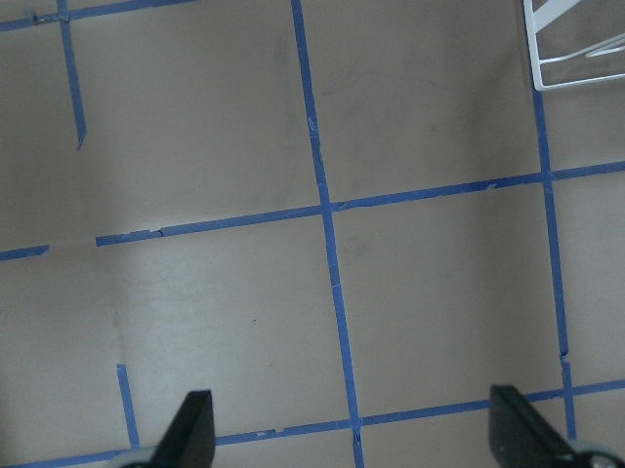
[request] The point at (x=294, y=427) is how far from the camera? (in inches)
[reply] Roughly 19.8 in.
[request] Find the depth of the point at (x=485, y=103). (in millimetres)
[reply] I'd estimate 478 mm.
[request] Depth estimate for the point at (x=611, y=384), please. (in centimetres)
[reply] Roughly 50.1 cm from the viewpoint.
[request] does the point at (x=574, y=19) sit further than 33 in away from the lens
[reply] No
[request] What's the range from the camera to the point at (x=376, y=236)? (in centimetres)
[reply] 48.8 cm from the camera.
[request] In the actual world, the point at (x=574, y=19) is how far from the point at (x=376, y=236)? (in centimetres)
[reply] Around 30.9 cm, point to point.
